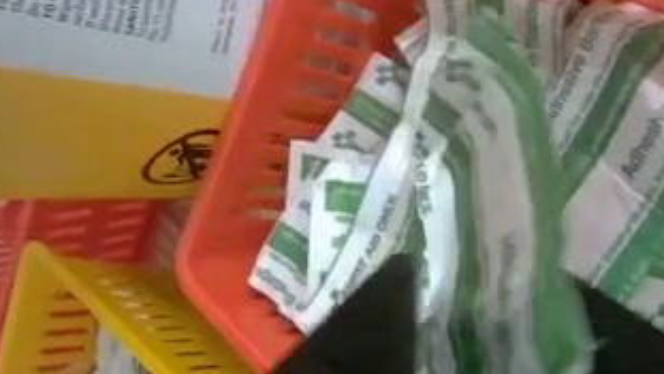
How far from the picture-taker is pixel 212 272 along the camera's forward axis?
6.91 inches

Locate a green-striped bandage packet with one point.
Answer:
[485,212]

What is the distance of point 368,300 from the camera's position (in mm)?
87

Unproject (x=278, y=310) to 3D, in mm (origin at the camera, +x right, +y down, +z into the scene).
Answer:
(-12, 29, 168)

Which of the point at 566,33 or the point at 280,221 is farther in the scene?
the point at 280,221

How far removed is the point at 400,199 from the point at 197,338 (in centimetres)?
9.0

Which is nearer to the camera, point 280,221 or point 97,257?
point 280,221

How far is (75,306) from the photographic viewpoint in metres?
0.25

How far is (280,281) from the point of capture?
168mm

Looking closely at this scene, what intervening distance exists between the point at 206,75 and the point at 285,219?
0.04 meters

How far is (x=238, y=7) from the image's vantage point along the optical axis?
0.16 metres

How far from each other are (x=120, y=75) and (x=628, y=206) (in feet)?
0.33

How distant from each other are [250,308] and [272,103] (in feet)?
0.16

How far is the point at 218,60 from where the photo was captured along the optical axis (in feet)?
0.52

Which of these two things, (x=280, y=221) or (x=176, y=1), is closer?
(x=176, y=1)

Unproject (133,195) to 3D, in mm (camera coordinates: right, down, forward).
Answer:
(-50, 2, 184)

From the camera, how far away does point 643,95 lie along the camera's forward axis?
0.366 feet

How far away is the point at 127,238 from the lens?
0.27 metres
